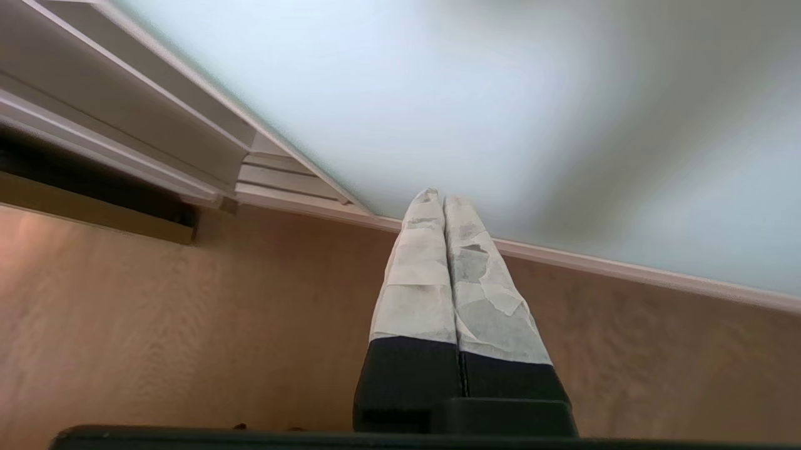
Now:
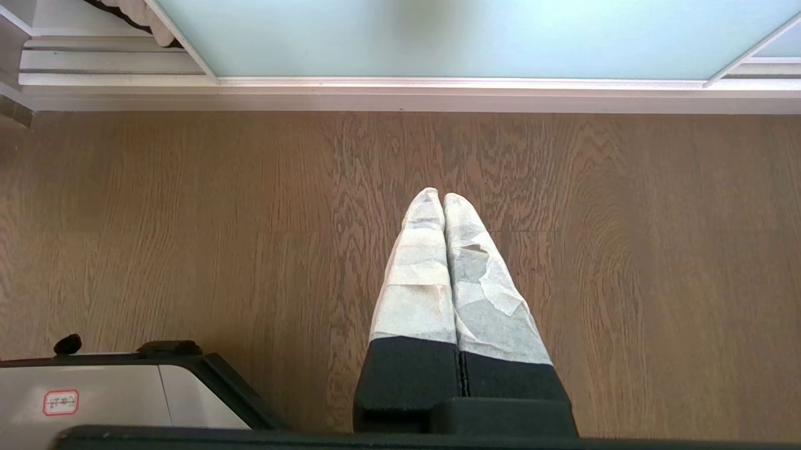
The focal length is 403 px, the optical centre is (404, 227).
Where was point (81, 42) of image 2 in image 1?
[280, 163]
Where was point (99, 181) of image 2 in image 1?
[273, 269]
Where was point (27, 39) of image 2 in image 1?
[246, 154]
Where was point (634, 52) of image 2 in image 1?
out of view
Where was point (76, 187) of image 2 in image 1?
[257, 270]
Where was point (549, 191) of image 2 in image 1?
[675, 373]
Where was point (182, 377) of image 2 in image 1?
out of view
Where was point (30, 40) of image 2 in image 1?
[248, 155]
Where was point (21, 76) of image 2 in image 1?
[237, 185]
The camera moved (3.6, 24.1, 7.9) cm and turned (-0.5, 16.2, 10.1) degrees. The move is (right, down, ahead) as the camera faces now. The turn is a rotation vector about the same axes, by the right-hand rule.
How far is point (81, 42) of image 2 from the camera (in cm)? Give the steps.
Same point in image 1: (280, 163)
Lens distortion: small
Without the rotation = (280, 163) rotated by (0.5, -16.2, -10.1) degrees = (128, 187)
Shift in y = 187 - 42 = 145 px
Pixels from centre = 187 - 227 = -40 px
Depth = (focal length × move down - pixels from centre × move ahead) / shift = (403 × 24.1 - (-40) × 7.9) / 145 = (9712.3 - (-316)) / 145 = 10028.3 / 145 = 69.2 cm
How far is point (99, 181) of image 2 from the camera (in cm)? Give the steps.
Same point in image 1: (273, 269)
Lens distortion: small
Without the rotation = (273, 269) rotated by (0.5, -16.2, -10.1) degrees = (142, 308)
Shift in y = 308 - 181 = 127 px
Pixels from centre = 308 - 227 = 81 px
Depth = (focal length × move down - pixels from centre × move ahead) / shift = (403 × 24.1 - 81 × 7.9) / 127 = (9712.3 - 639.9) / 127 = 9072.4 / 127 = 71.4 cm
